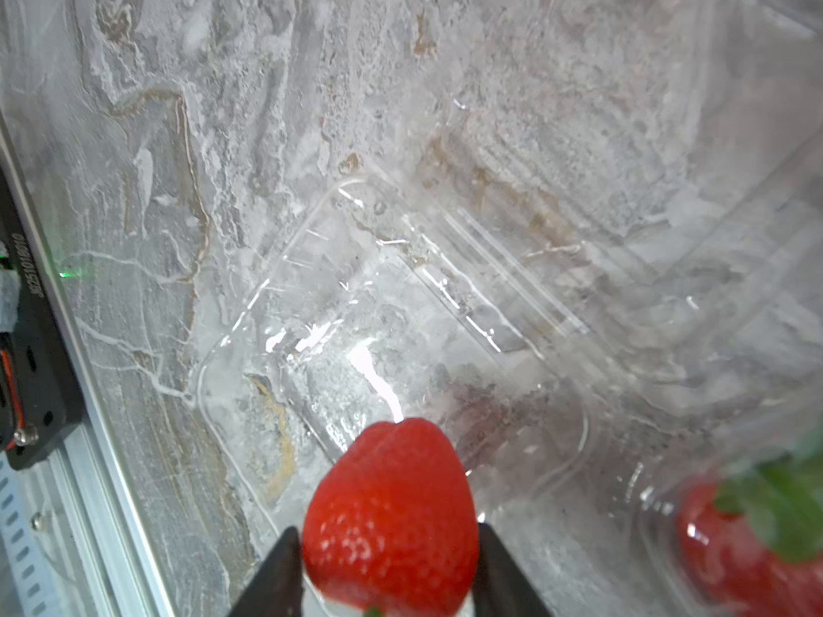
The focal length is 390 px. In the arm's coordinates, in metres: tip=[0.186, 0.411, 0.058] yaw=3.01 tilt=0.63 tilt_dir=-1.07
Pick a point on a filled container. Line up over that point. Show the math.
Filled container: pixel (816, 561)
Spot straight below the gripper: (392, 548)
Error right in the picture ≈ 0.081 m
Error up in the picture ≈ 0.011 m, after correcting for the viewing angle (in raw pixels, the point is below the landing spot)
Picture right, in the arm's axes = (cos(yaw), sin(yaw)) = (cos(3.01), sin(3.01)) = (-0.991, 0.131)
Picture up, in the arm's axes = (-sin(yaw), cos(yaw)) = (-0.131, -0.991)
Move = error right · picture right + error up · picture up = 0.081 · (-0.991, 0.131) + 0.011 · (-0.131, -0.991) = (-0.082, 0.000) m
Goal = tip + move = (0.186, 0.411) + (-0.082, 0.000) = (0.104, 0.411) m
Distance to move = √((-0.082)² + 0.000²) = 0.082 m
Lined up before the move (within 0.02 m)? 0.082 ≥ 0.02, so no
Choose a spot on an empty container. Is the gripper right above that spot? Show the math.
Empty container: pixel (367, 299)
Spot straight below the gripper: (392, 548)
Error right in the picture ≈ -0.027 m
Error up in the picture ≈ 0.062 m
Picture right, in the arm's axes = (cos(yaw), sin(yaw)) = (cos(3.01), sin(3.01)) = (-0.991, 0.131)
Picture up, in the arm's axes = (-sin(yaw), cos(yaw)) = (-0.131, -0.991)
Move = error right · picture right + error up · picture up = -0.027 · (-0.991, 0.131) + 0.062 · (-0.131, -0.991) = (0.019, -0.065) m
Goal = tip + move = (0.186, 0.411) + (0.019, -0.065) = (0.205, 0.346) m
Distance to move = √(0.019² + (-0.065)²) = 0.068 m
Lined up (within 0.02 m)? 0.068 ≥ 0.02, so no
